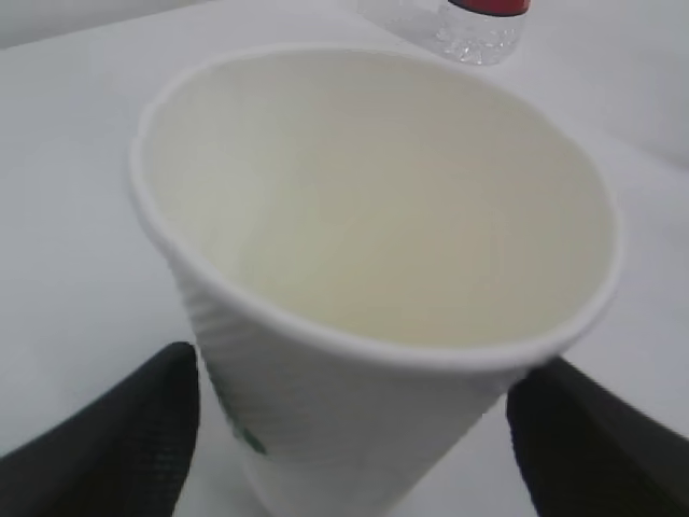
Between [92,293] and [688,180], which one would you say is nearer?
[92,293]

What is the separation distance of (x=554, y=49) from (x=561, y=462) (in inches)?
16.32

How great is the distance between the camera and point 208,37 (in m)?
0.385

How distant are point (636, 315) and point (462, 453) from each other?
11.1 cm

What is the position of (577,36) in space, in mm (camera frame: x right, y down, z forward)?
(200, -176, 459)

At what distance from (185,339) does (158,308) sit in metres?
0.019

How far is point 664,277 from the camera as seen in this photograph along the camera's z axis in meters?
0.254

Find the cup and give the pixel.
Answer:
[377,292]

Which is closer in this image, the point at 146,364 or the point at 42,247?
the point at 146,364

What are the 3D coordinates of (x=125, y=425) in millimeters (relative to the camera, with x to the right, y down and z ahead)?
(-35, 29, 84)

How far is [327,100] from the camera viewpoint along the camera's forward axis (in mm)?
122

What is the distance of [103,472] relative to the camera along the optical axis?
77 mm

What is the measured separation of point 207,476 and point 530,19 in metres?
0.462

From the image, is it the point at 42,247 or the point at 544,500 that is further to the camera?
the point at 42,247

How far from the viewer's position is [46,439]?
80mm

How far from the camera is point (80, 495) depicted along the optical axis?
0.070m

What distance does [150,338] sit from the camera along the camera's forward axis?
0.199 meters

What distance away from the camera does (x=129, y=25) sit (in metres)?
0.386
